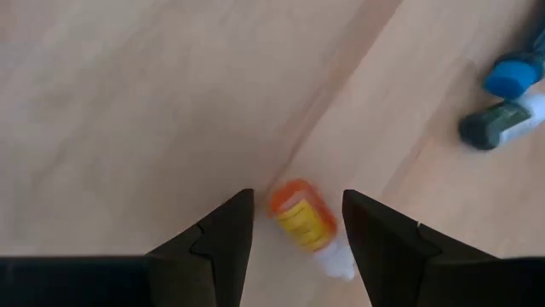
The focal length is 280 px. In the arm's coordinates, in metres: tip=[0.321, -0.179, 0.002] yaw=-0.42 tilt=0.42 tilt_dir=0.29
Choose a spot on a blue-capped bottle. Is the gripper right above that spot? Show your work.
Blue-capped bottle: pixel (513, 72)
Where the gripper would land: (300, 204)
Error right in the picture ≈ 0.096 m
Error up in the picture ≈ 0.056 m
Picture right, in the arm's axes = (cos(yaw), sin(yaw)) = (cos(-0.42), sin(-0.42)) = (0.913, -0.408)
Picture up, in the arm's axes = (-sin(yaw), cos(yaw)) = (0.408, 0.913)
Move = error right × picture right + error up × picture up = 0.096 × (0.913, -0.408) + 0.056 × (0.408, 0.913) = (0.110, 0.012) m
Goal = tip + move = (0.321, -0.179) + (0.110, 0.012) = (0.431, -0.167) m
Distance to move = √(0.110² + 0.012²) = 0.111 m
Lined up (within 0.02 m)? 0.111 ≥ 0.02, so no
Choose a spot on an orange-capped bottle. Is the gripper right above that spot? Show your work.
Orange-capped bottle: pixel (309, 223)
Where the gripper would land: (300, 204)
Error right in the picture ≈ -0.002 m
Error up in the picture ≈ -0.004 m
Picture right, in the arm's axes = (cos(yaw), sin(yaw)) = (cos(-0.42), sin(-0.42)) = (0.913, -0.408)
Picture up, in the arm's axes = (-sin(yaw), cos(yaw)) = (0.408, 0.913)
Move = error right × picture right + error up × picture up = -0.002 × (0.913, -0.408) + (-0.004) × (0.408, 0.913) = (-0.003, -0.003) m
Goal = tip + move = (0.321, -0.179) + (-0.003, -0.003) = (0.318, -0.182) m
Distance to move = √((-0.003)² + (-0.003)²) = 0.004 m
Lined up (within 0.02 m)? 0.004 < 0.02, so yes
